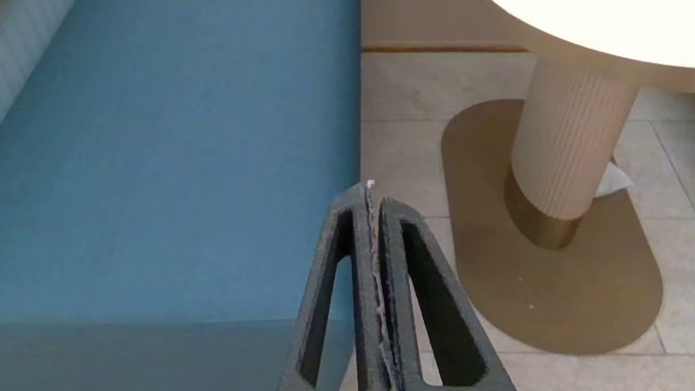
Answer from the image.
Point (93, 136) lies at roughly 79 centimetres from the camera.
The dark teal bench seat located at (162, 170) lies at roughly 74 centimetres from the camera.
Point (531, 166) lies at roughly 121 centimetres from the camera.
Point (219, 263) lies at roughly 63 centimetres from the camera.
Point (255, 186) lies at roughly 71 centimetres from the camera.
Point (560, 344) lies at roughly 111 centimetres from the camera.
